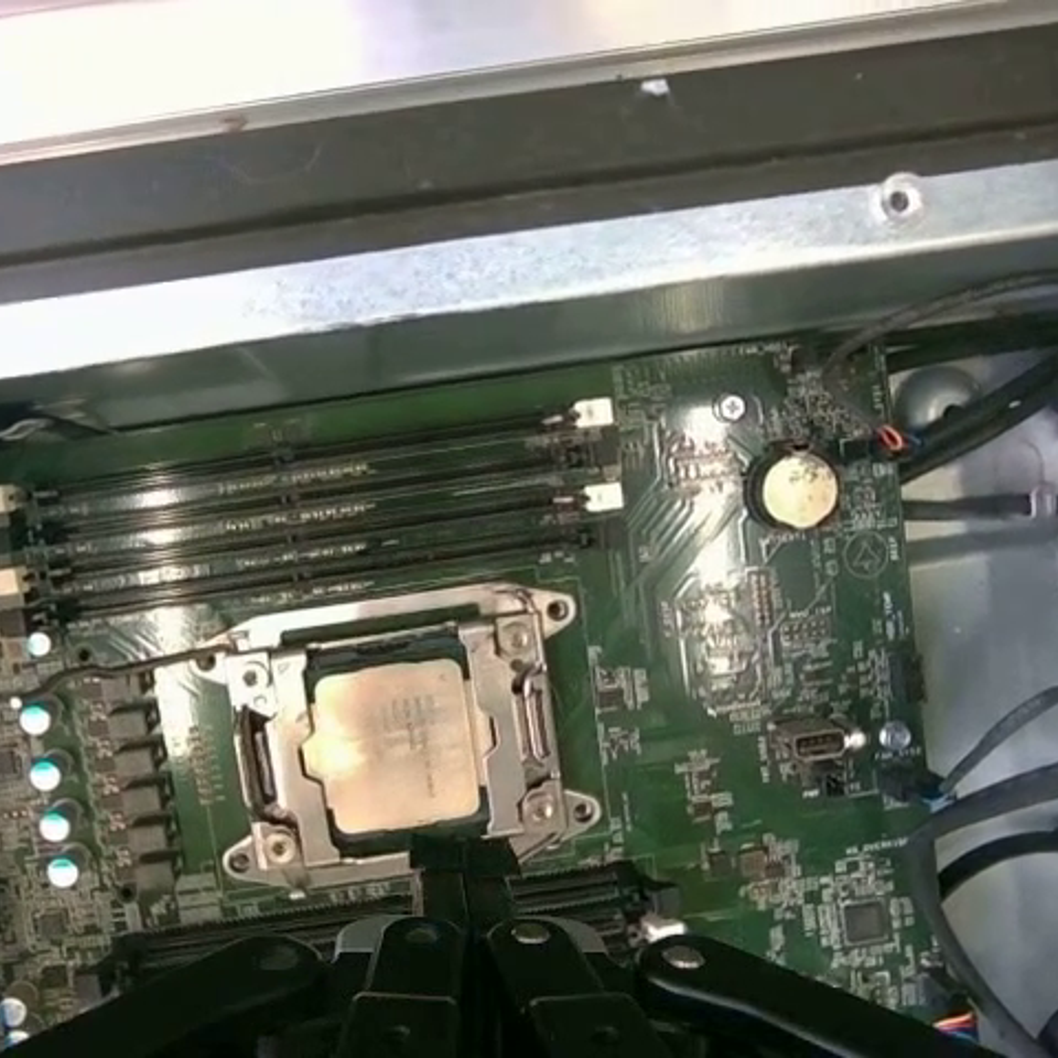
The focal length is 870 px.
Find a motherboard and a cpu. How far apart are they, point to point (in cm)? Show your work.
Motherboard: pixel (719, 574), depth ≈ 23.7 cm
Cpu: pixel (393, 743), depth ≈ 23.0 cm
Difference in the image plane ≈ 9.9 cm
Depth difference = 23.7 - 23.0 = 0.7 cm
Distance = sqrt(difference in the image plane^2 + depth difference^2) = sqrt(9.9^2 + 0.7^2) = 9.9 cm
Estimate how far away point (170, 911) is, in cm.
24.0
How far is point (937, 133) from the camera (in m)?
0.081
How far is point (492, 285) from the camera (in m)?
0.081
